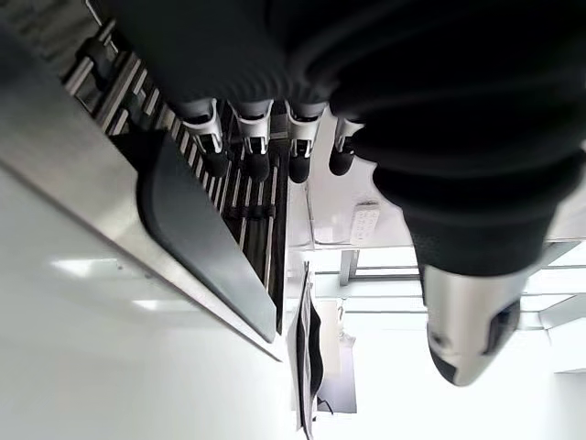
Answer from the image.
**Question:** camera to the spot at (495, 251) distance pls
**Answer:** 6.6 centimeters

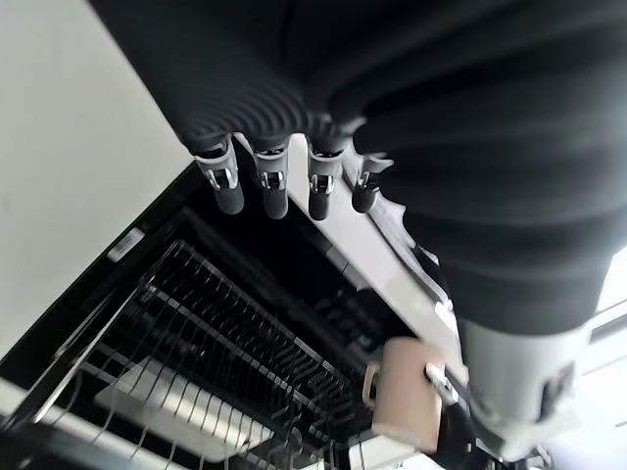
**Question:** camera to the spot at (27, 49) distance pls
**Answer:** 29.7 centimeters

